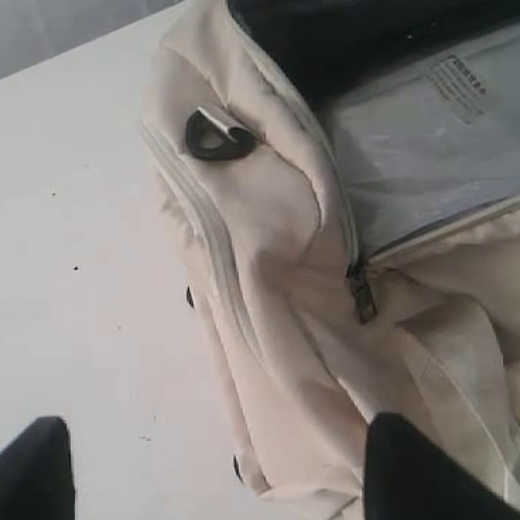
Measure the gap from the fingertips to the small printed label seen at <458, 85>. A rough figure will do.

~16 inches

